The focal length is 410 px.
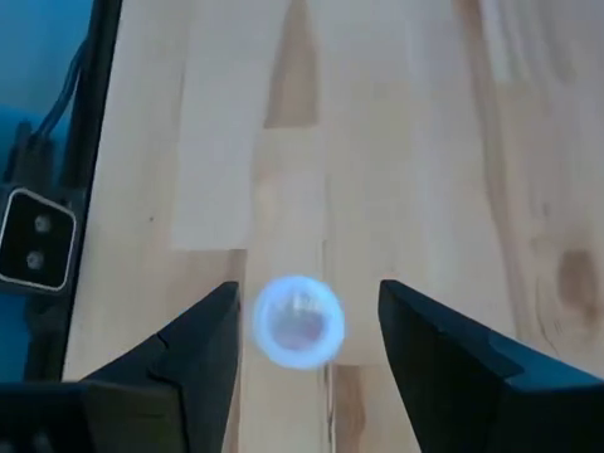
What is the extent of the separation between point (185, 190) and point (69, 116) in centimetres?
9.0

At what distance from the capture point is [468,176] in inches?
8.22

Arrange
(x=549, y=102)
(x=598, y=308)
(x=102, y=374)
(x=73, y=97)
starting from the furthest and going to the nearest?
(x=73, y=97) → (x=549, y=102) → (x=598, y=308) → (x=102, y=374)

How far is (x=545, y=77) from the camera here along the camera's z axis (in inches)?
8.68

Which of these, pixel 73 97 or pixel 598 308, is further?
pixel 73 97

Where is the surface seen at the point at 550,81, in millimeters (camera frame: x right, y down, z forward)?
(129, -76, 219)

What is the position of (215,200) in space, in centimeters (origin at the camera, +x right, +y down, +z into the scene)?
(-4.7, -1.4, 21.9)

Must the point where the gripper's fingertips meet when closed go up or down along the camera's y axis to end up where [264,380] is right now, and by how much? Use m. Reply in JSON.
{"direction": "down", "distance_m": 0.054}

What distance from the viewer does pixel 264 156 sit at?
22.4cm

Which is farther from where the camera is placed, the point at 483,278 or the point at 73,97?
the point at 73,97

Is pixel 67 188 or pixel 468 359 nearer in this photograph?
pixel 468 359

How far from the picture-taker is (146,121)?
0.781 ft

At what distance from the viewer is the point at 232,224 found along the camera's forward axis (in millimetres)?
214

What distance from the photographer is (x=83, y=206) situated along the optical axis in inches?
8.63

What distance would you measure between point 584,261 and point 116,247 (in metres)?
0.231

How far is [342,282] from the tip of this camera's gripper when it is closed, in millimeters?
92

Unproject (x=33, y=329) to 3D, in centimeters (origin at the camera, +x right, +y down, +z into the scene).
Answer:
(-14.2, 5.4, 20.6)

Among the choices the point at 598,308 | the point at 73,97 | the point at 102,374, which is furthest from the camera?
the point at 73,97

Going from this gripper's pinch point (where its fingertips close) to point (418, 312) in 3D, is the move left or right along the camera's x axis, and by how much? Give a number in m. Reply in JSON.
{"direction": "right", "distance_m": 0.020}

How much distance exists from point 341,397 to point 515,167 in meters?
0.139

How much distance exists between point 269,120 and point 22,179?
5.22 inches

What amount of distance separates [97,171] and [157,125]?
1.76 inches

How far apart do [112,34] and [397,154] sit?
0.200 m

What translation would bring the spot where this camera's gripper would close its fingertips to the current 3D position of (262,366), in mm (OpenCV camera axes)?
(-23, 48, 83)

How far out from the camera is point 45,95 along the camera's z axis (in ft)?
0.817

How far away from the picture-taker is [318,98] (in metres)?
0.231

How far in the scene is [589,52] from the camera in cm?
22.2
